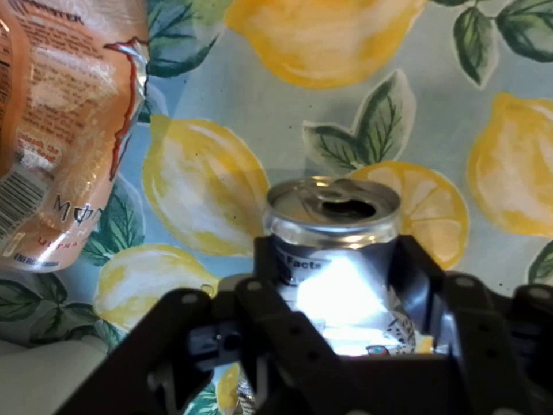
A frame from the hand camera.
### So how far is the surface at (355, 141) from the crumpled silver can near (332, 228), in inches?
Approximately 3.4 in

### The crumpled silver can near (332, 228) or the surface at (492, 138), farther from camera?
The surface at (492, 138)

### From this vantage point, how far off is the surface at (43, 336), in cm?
Approximately 28.1 cm

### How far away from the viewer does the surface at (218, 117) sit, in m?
Approximately 0.225 m

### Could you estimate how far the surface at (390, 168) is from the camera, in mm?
Approximately 232 mm

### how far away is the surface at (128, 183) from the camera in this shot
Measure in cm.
Approximately 24.1 cm

